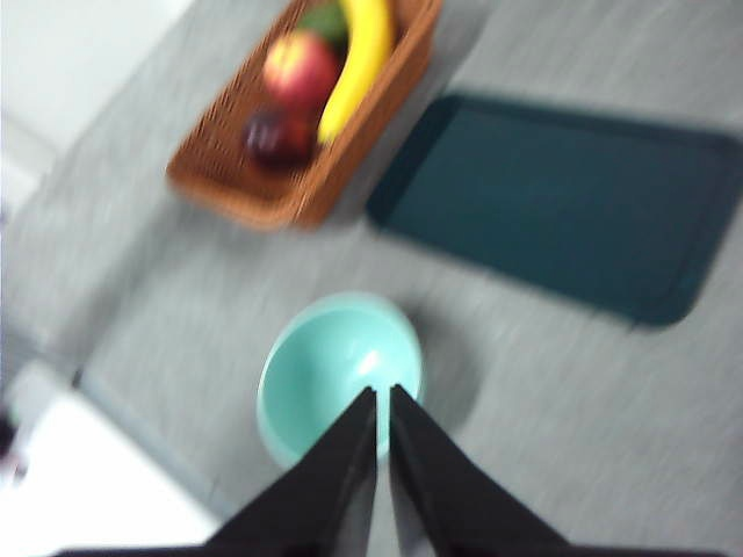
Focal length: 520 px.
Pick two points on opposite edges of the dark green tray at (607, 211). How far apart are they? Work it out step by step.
Real size ~ 26.6 cm
Edge pixels: (413, 130), (718, 242)
Apparent size = sqrt((718 - 413)**2 + (242 - 130)**2) = 325 px
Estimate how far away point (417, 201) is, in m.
0.454
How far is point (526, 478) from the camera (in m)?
0.326
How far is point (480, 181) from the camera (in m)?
0.437
